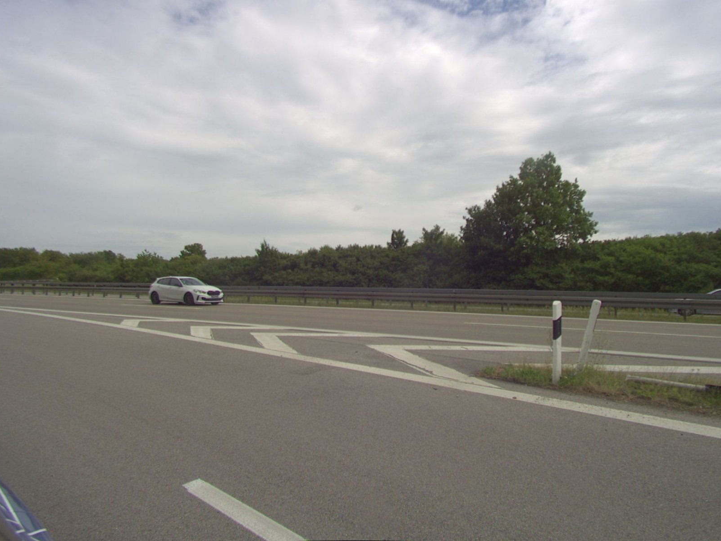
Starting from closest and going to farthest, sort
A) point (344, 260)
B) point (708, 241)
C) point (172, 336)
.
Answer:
point (172, 336)
point (708, 241)
point (344, 260)

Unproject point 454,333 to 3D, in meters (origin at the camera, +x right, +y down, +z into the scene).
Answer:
(2.35, 1.52, 11.23)

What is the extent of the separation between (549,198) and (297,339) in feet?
103

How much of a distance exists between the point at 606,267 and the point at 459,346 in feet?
97.1

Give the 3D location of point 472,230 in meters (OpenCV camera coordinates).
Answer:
(10.42, -3.61, 41.70)

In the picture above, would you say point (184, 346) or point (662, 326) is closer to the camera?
point (184, 346)

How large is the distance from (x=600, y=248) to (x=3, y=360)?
38.9m

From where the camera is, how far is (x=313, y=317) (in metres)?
16.1

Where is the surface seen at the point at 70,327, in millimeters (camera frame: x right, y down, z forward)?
(-8351, 1605, 12912)

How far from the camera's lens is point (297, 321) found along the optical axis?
14.3 metres

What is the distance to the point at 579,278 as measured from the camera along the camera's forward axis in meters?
34.8

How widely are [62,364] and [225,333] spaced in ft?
14.2

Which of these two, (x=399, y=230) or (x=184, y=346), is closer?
(x=184, y=346)

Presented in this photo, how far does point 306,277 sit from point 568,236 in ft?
82.5

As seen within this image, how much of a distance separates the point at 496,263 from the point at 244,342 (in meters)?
33.7

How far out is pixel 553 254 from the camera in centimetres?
3953

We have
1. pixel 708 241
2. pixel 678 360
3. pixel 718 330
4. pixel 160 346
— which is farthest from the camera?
pixel 708 241

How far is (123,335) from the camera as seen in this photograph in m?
11.1

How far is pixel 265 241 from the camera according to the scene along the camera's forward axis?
51.1 metres

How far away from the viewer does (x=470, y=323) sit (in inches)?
542

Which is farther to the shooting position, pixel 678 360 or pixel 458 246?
pixel 458 246

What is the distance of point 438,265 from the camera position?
4325 cm

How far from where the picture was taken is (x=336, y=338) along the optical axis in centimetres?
1023
